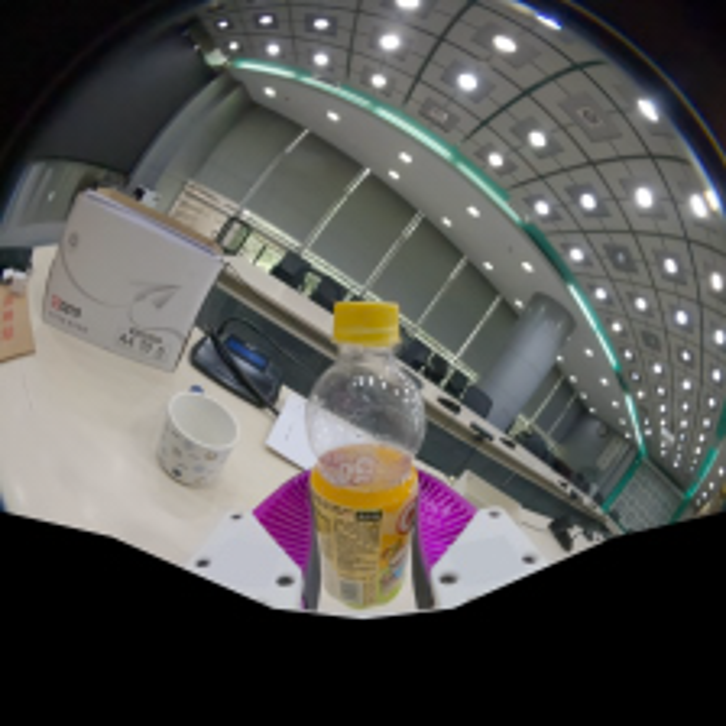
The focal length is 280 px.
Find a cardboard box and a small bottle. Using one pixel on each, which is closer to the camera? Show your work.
Cardboard box: at (140, 267), depth ≈ 29.8 cm
Small bottle: at (364, 416), depth ≈ 10.0 cm
Compare the depths: 10.0 < 29.8
Closer to the camera: small bottle
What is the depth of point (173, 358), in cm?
41.2
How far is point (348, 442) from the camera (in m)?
0.10
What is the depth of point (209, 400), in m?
0.33
